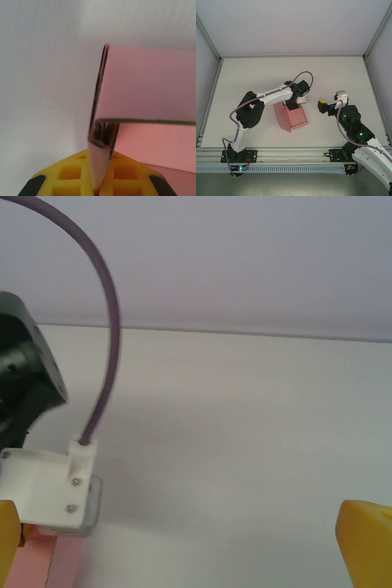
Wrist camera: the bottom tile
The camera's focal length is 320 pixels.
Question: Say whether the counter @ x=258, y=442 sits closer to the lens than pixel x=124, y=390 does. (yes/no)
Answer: yes

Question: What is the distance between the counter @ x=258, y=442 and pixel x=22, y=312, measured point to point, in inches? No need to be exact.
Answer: 12 inches

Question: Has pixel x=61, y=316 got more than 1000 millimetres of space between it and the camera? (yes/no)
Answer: no

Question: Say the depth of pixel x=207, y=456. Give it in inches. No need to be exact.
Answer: 15 inches

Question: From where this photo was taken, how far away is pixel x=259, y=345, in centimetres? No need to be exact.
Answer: 57 centimetres

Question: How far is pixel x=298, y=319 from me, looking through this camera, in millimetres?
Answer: 619 millimetres

